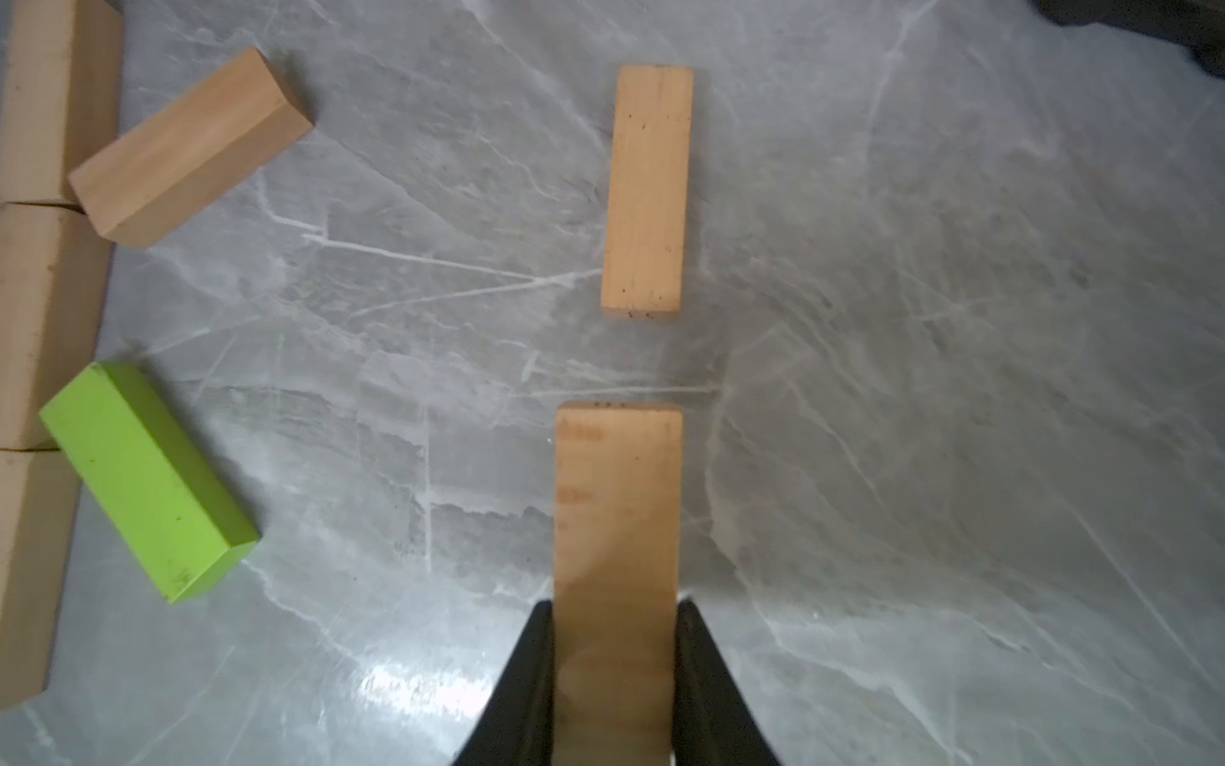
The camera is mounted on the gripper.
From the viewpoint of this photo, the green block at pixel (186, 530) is 134mm away.
